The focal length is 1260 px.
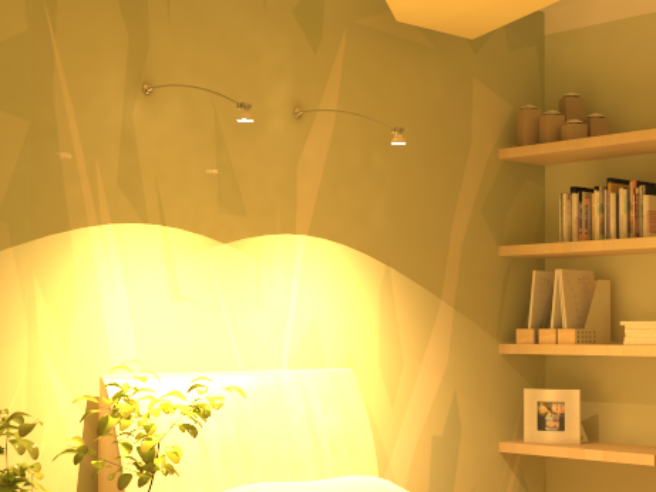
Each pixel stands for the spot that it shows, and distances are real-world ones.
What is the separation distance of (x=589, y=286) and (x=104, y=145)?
2117 millimetres

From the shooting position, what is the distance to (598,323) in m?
4.97

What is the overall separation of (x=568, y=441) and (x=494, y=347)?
0.48m

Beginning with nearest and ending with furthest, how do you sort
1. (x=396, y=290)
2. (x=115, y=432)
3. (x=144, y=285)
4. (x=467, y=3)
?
1. (x=115, y=432)
2. (x=144, y=285)
3. (x=467, y=3)
4. (x=396, y=290)

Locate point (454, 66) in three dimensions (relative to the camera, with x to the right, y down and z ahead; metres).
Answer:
(0.51, -0.72, 5.02)

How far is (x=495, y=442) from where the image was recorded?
5.08m

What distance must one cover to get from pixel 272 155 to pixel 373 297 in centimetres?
68

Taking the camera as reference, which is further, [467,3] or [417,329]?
[417,329]

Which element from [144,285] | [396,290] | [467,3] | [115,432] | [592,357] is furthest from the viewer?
[592,357]

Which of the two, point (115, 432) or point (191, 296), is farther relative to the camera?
point (191, 296)

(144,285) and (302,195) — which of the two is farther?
(302,195)

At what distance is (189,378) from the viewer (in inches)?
159

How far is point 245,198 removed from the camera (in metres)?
4.30

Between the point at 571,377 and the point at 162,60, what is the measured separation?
2.21m

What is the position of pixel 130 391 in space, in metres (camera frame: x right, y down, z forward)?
(-0.60, 0.44, 3.87)

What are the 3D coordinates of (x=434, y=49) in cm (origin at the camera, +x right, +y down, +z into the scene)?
(42, -77, 495)

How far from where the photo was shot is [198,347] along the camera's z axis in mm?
4142

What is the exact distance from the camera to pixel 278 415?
4182mm

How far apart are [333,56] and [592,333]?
150 cm

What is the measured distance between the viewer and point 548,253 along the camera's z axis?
4.98 metres

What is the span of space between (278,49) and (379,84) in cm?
49

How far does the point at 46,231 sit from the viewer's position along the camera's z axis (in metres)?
3.80

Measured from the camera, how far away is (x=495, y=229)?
5.14 meters
